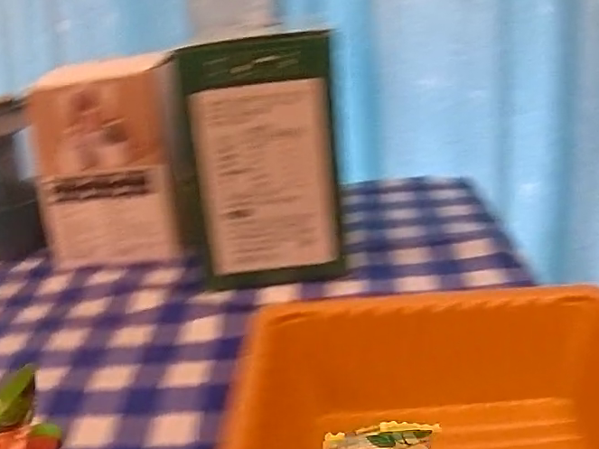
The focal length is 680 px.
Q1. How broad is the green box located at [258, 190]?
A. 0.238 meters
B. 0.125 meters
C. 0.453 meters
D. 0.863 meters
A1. B.

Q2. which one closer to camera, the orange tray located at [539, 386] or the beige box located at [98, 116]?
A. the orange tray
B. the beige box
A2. A.

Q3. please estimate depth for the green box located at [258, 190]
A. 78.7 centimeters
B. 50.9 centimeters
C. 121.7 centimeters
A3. B.

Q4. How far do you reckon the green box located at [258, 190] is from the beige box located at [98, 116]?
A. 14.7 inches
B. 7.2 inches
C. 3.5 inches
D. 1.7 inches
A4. B.

